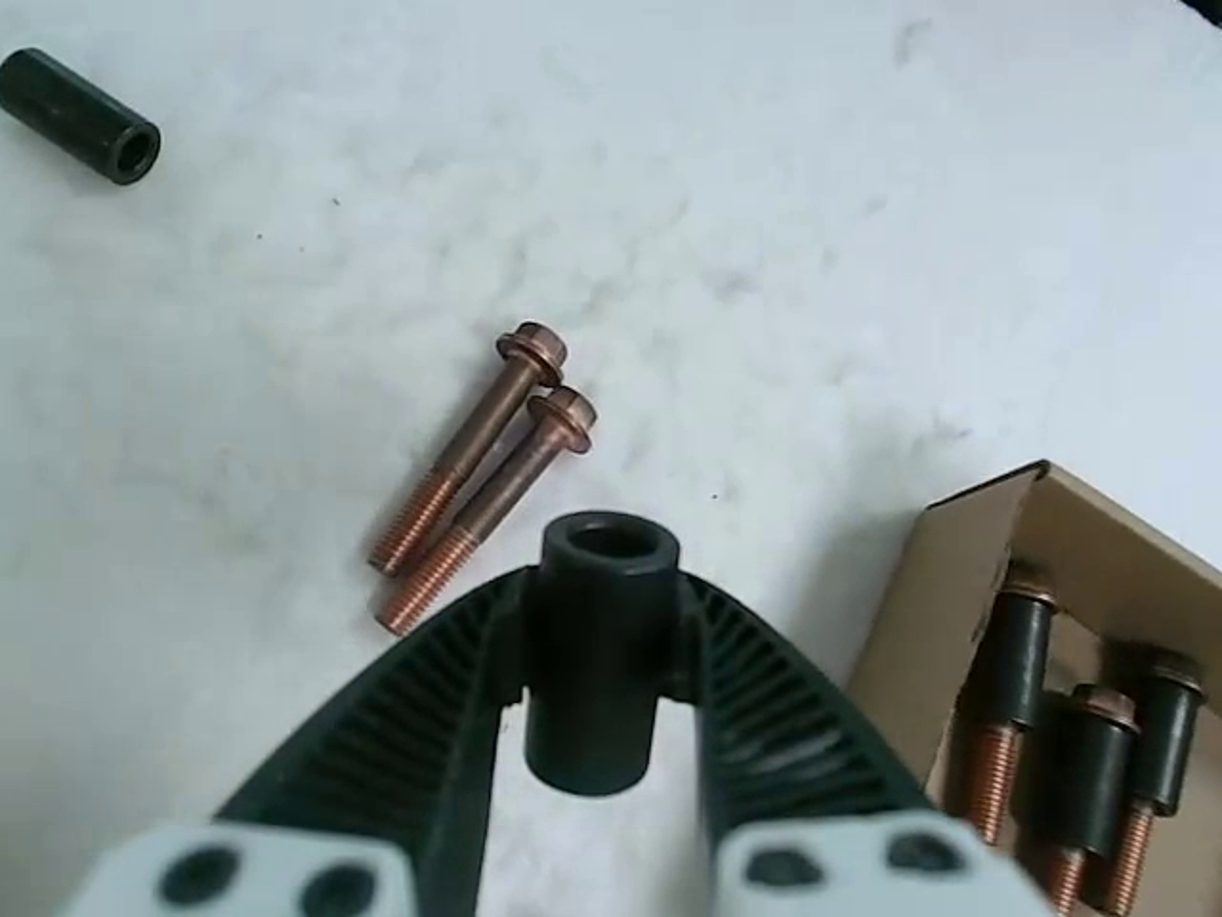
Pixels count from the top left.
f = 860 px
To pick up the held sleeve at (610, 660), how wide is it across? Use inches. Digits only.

0.9

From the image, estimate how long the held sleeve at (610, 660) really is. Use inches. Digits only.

1.6

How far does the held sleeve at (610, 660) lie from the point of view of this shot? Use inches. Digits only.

4.7

